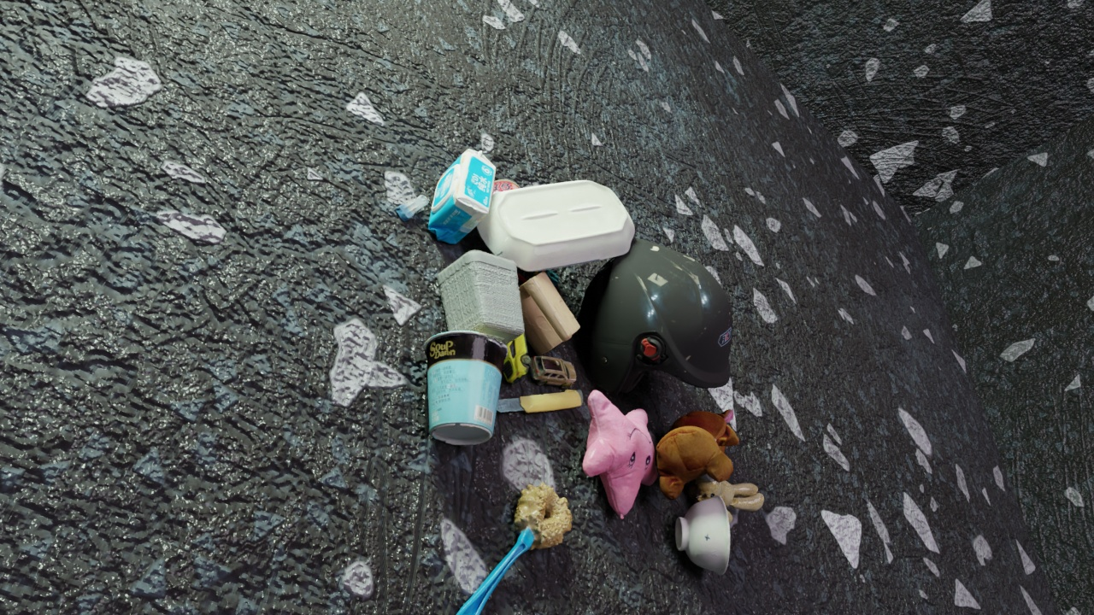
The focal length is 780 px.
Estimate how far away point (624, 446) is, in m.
1.129
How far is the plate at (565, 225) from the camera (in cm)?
121.7
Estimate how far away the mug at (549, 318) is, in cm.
117.0
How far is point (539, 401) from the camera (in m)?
1.133
